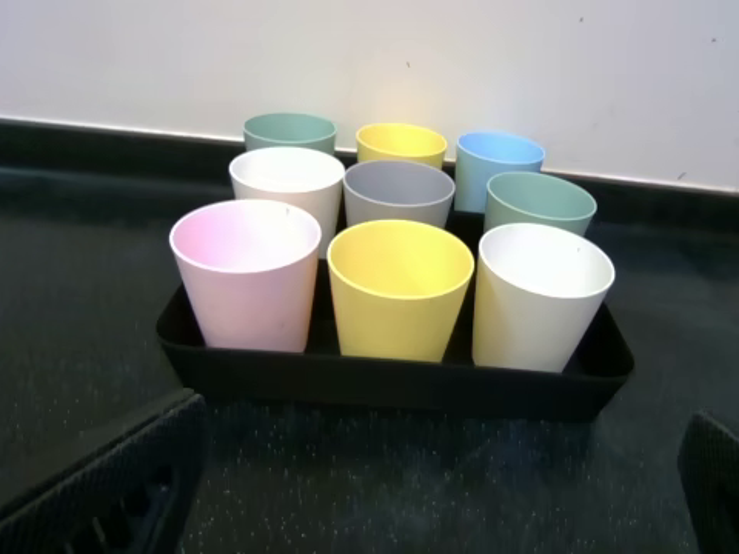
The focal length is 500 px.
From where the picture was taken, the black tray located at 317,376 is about 26 centimeters away.
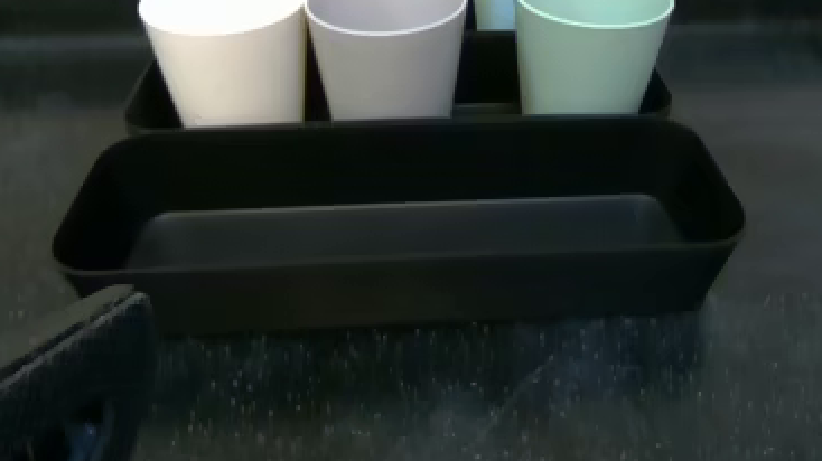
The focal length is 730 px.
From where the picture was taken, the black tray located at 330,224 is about 33 centimeters away.
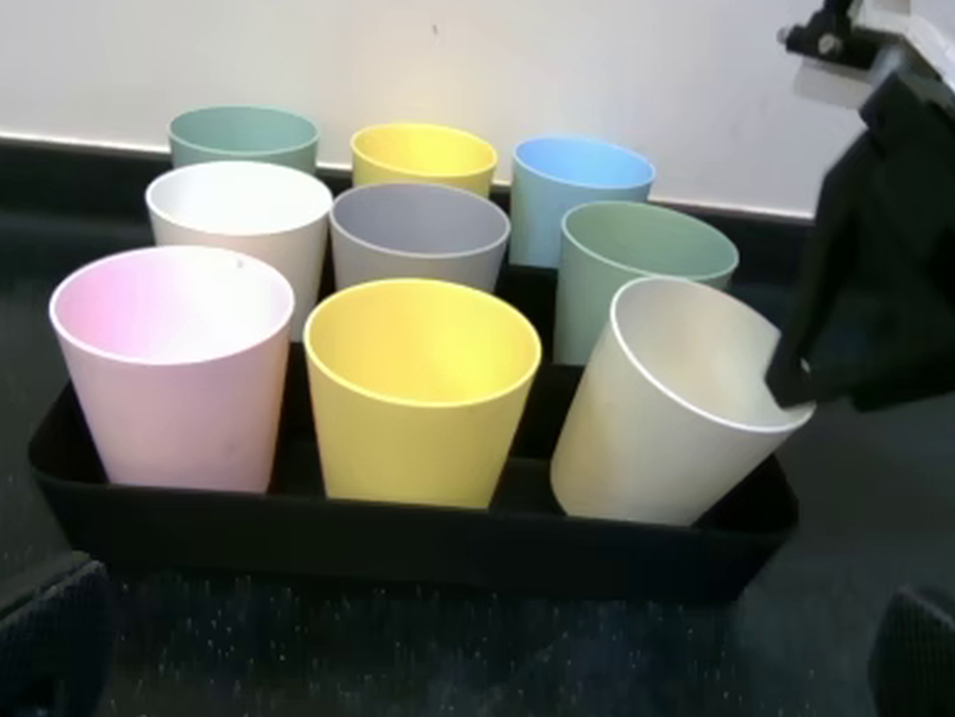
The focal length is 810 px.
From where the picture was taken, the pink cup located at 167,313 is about 28 centimeters away.
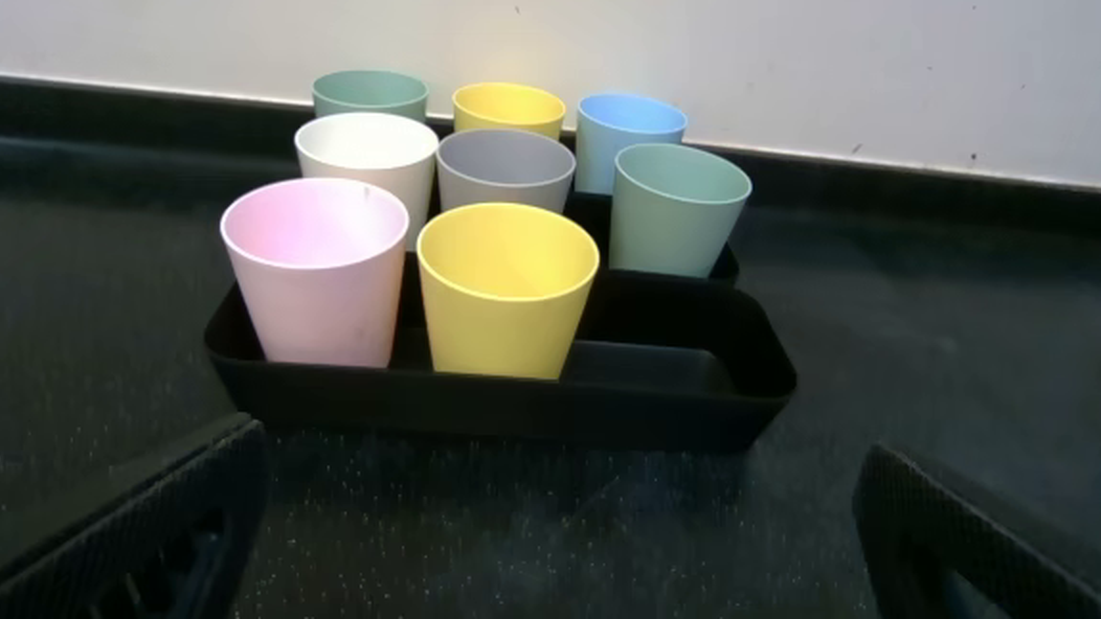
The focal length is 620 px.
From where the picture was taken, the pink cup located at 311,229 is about 28 centimeters away.
